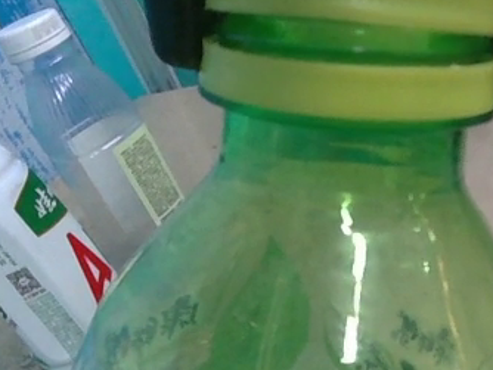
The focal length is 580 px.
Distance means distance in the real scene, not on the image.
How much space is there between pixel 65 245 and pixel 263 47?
264mm

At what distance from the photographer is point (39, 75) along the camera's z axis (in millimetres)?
366

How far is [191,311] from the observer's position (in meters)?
0.06

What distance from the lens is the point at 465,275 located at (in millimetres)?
58

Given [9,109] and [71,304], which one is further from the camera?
[9,109]

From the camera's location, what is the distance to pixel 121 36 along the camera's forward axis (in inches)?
33.56

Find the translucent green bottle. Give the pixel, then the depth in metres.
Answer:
(326,367), 0.050 metres

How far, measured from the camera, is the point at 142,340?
0.06 m

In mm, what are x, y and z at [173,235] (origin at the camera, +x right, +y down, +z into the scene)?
(-9, 6, 70)

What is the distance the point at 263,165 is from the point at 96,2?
2.726ft

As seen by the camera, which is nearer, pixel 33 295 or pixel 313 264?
pixel 313 264

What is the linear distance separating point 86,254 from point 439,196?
273 millimetres

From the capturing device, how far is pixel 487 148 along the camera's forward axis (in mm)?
423

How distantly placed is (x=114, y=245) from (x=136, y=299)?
14.76 inches

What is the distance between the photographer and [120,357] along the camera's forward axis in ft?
0.20

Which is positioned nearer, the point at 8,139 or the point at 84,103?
the point at 84,103

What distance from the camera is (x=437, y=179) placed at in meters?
0.06

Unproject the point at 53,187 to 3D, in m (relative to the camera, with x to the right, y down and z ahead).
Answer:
(-0.221, 0.005, 0.691)
